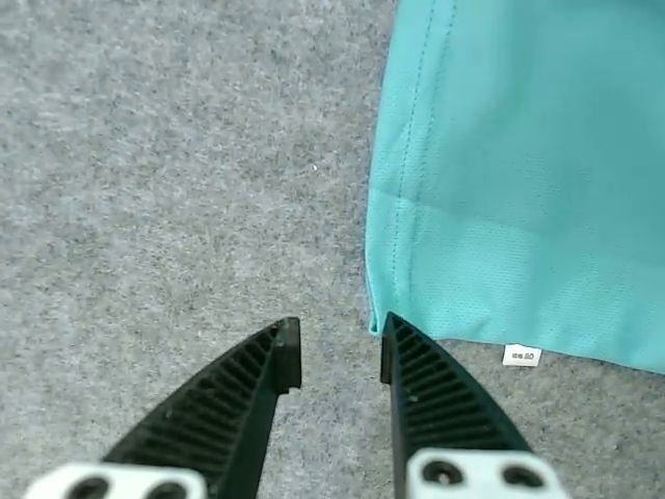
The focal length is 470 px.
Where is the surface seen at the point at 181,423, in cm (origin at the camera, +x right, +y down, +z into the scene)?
(-2.5, 3.2, 8.6)

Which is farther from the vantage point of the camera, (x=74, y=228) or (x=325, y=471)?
(x=325, y=471)

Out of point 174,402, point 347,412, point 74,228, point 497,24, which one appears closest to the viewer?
point 174,402

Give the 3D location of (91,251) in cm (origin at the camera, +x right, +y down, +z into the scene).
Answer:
(-9.1, 0.2, 18.9)

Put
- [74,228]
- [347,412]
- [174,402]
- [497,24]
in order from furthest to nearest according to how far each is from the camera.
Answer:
[347,412]
[74,228]
[497,24]
[174,402]

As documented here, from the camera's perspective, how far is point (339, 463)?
0.220m

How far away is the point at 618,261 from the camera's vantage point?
7.15 inches

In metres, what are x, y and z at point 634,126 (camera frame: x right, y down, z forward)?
(0.111, -0.042, 0.168)

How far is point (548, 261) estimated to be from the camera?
0.180 m

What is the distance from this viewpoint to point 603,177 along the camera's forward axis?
0.173m

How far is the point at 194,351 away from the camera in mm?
204

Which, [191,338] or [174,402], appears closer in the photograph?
[174,402]

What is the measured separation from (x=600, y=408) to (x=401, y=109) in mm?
157

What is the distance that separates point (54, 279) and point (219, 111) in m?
0.098

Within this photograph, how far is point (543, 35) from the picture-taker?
0.160m

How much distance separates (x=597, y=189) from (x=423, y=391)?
12.4 centimetres

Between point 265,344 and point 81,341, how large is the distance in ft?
0.415

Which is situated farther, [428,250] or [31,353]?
[31,353]

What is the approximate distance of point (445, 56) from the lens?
15.9 centimetres

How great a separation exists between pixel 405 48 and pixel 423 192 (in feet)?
0.161

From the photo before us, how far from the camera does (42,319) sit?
20.0 cm

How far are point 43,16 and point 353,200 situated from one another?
12.5 centimetres

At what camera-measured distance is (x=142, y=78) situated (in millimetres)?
167
